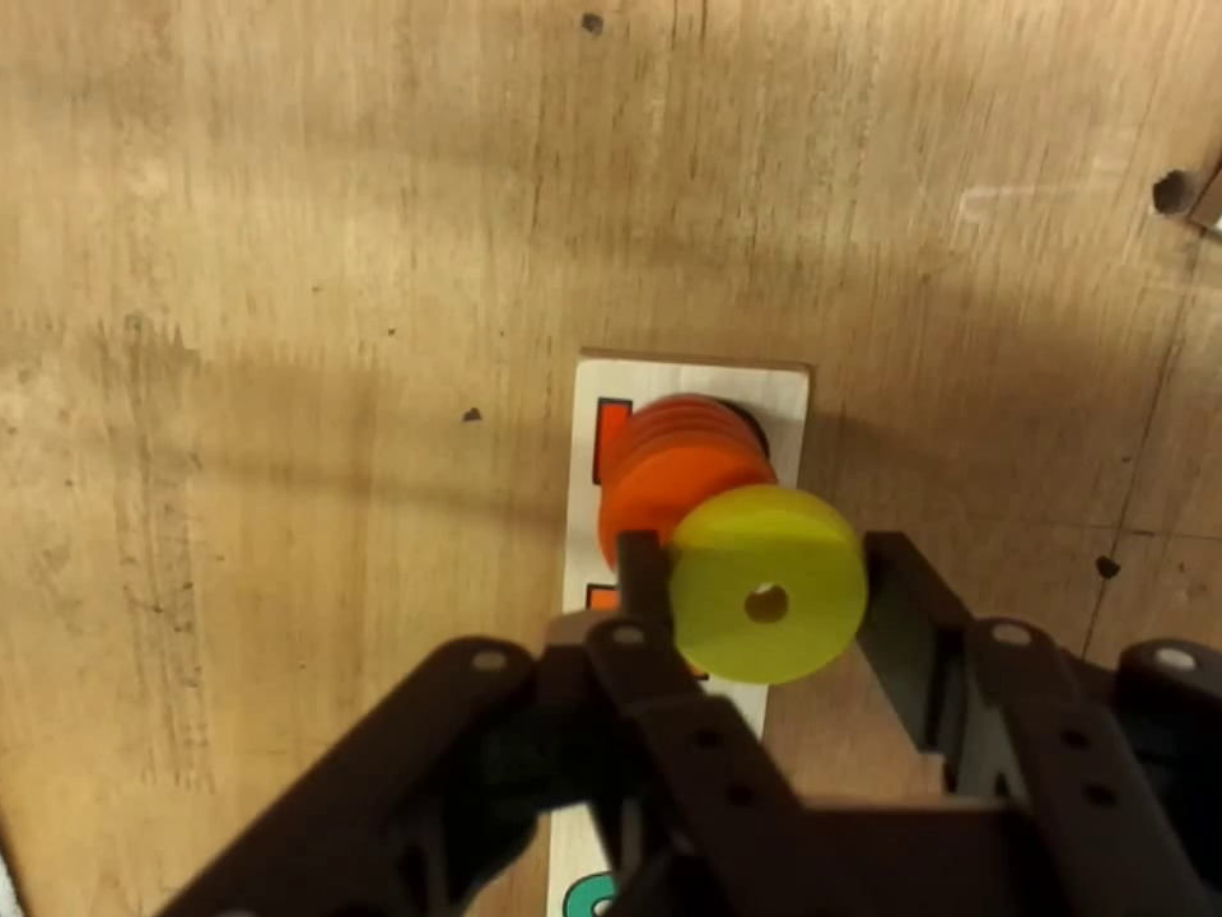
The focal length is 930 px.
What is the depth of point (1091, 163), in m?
0.205
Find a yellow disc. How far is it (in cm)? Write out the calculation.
Pixel: (770, 587)
Edges: (768, 485), (768, 683)
Size in the image = 683 - 485 = 198 px
True size ≈ 3.6 cm
Depth = focal length × true size / size in the image = 930 × 3.6 / 198 = 16.9 cm
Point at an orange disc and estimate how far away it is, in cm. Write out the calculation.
Pixel: (685, 466)
Edges: (598, 521), (742, 442)
Size in the image = √((742 - 598)² + (521 - 442)²) = 164 px
True size ≈ 3.3 cm
Depth = focal length × true size / size in the image = 930 × 3.3 / 164 = 18.7 cm
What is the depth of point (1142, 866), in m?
0.077
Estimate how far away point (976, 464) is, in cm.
22.7
